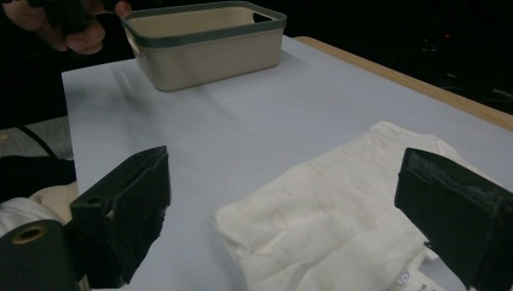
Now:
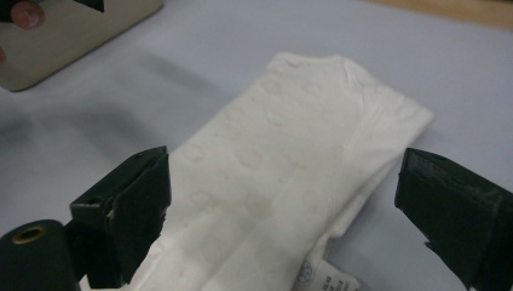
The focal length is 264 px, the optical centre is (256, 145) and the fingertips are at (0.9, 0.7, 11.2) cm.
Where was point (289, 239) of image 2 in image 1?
[390, 249]
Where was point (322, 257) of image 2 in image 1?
[418, 269]
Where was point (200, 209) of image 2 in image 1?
[319, 207]
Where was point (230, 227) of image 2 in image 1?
[343, 227]
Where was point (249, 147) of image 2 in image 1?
[361, 177]
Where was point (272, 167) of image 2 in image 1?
[378, 196]
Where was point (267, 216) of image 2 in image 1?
[372, 229]
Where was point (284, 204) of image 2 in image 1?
[385, 224]
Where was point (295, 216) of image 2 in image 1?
[395, 235]
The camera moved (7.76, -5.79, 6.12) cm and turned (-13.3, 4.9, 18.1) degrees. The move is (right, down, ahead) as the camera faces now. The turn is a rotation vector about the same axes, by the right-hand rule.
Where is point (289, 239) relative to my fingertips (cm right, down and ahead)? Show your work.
In image 1: (390, 249)
Lens distortion: small
Corrected for the turn = (390, 249) rotated by (13.3, -4.9, -18.1) degrees = (372, 143)
Shift in y = 143 - 239 = -96 px
Pixels from centre = 143 - 145 = -2 px
Depth = (focal length * move down - pixels from centre * move ahead) / shift = (264 * (-5.79) - (-2) * 6.12) / (-96) = (-1528.56 - (-12.24)) / (-96) = -1516.32 / (-96) = 15.8 cm
Right of the camera = (x - centre x) * depth / focal length = (289 - 256) * 15.8 / 264 = 2.0 cm
Down from the camera = (y - centre y) * depth / focal length = (239 - 145) * 15.8 / 264 = 5.6 cm
Offset = (right, down, depth) - fingertips = (2.0, 5.6, 15.8) - (0.9, 0.7, 11.2) = (1.1, 4.9, 4.6) cm
Is that point where the fingertips would close? no
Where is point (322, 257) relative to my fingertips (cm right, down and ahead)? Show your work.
In image 1: (418, 269)
Lens distortion: small
Corrected for the turn = (418, 269) rotated by (13.3, -4.9, -18.1) degrees = (399, 151)
Shift in y = 151 - 257 = -106 px
Pixels from centre = 151 - 145 = 6 px
Depth = (focal length * move down - pixels from centre * move ahead) / shift = (264 * (-5.79) - 6 * 6.12) / (-106) = (-1528.56 - 36.72) / (-106) = -1565.28 / (-106) = 14.8 cm
Right of the camera = (x - centre x) * depth / focal length = (322 - 256) * 14.8 / 264 = 3.7 cm
Down from the camera = (y - centre y) * depth / focal length = (257 - 145) * 14.8 / 264 = 6.3 cm
Offset = (right, down, depth) - fingertips = (3.7, 6.3, 14.8) - (0.9, 0.7, 11.2) = (2.8, 5.6, 3.6) cm
Is that point where the fingertips would close? no
